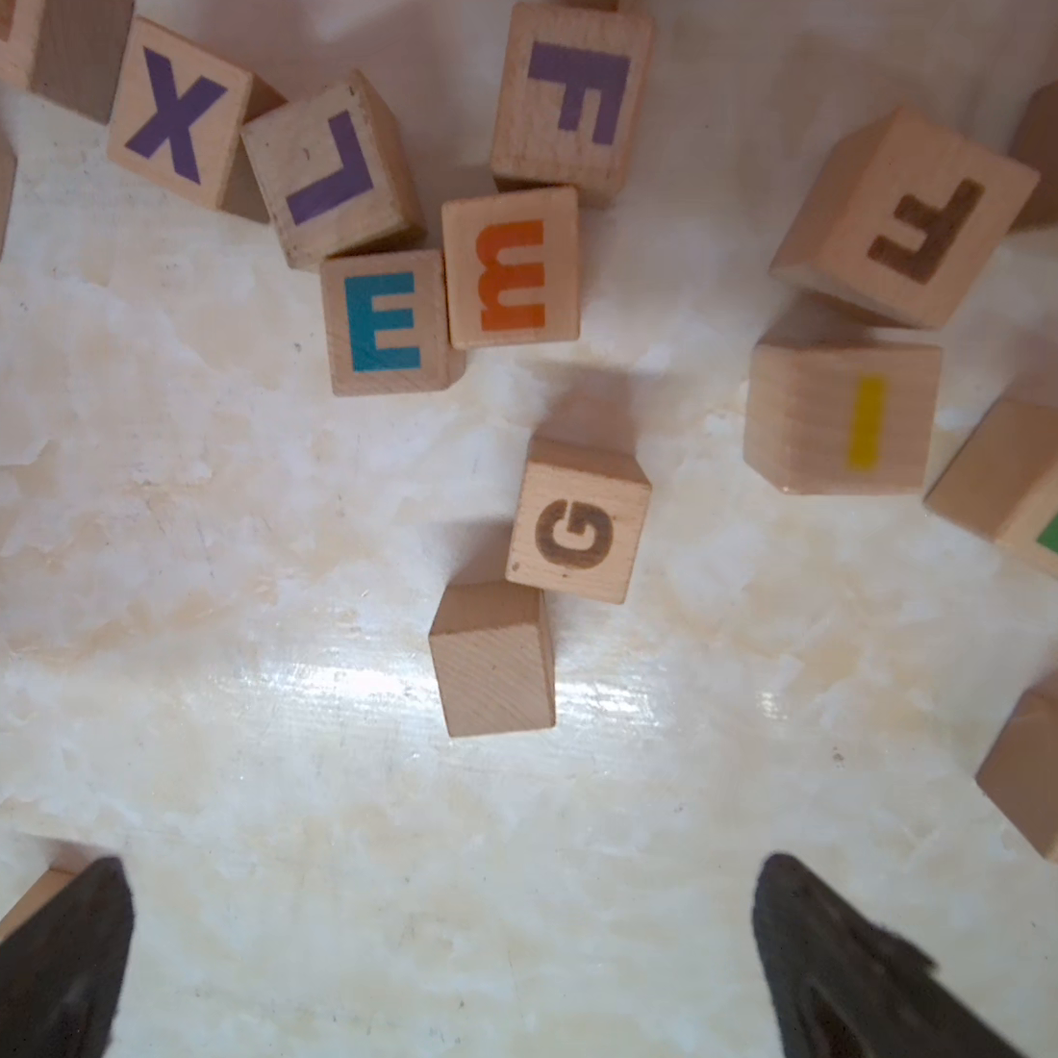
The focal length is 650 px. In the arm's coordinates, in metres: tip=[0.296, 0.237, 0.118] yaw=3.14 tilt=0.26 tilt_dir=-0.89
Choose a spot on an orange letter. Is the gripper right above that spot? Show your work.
Orange letter: pixel (505, 277)
Where the gripper would land: (486, 660)
Offset right in the picture ~ 0.002 m
Offset up in the picture ~ 0.087 m
Picture right, in the arm's axes = (cos(yaw), sin(yaw)) = (cos(3.14), sin(3.14)) = (-1.000, 0.002)
Picture up, in the arm's axes = (-sin(yaw), cos(yaw)) = (-0.002, -1.000)
Move = offset right * picture right + offset up * picture up = 0.002 * (-1.000, 0.002) + 0.087 * (-0.002, -1.000) = (-0.002, -0.087) m
Target = tip + move = (0.296, 0.237) + (-0.002, -0.087) = (0.294, 0.150) m
Length of the move = sqrt((-0.002)**2 + (-0.087)**2) = 0.087 m
Lined up (within 0.02 m)? 0.087 >= 0.02, so no
